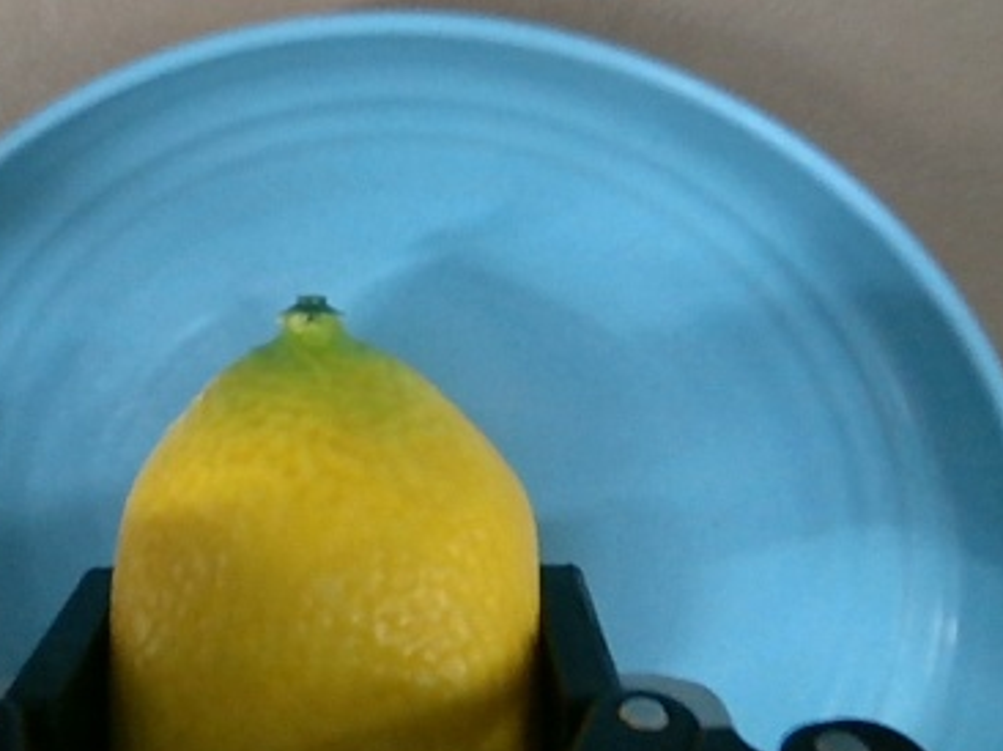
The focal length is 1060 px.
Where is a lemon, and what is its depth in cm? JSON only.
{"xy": [327, 585], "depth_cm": 12.2}
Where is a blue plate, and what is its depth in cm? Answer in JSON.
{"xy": [741, 393], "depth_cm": 16.4}
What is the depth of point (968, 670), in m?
0.161
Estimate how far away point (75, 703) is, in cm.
12.6
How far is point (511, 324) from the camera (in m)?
0.166
